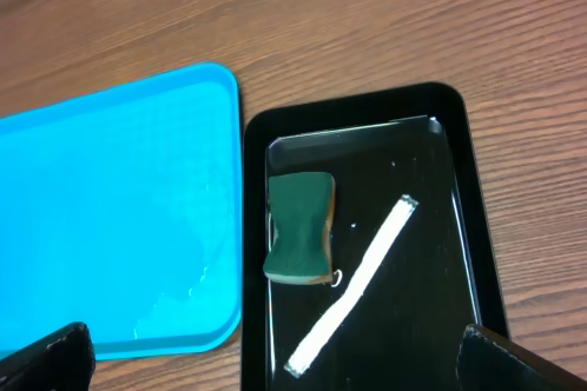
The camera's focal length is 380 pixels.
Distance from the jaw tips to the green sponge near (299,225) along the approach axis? About 21.2 cm
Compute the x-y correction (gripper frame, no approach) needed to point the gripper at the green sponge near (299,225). Right 2.1 cm, down 7.8 cm
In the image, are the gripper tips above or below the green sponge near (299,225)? Below
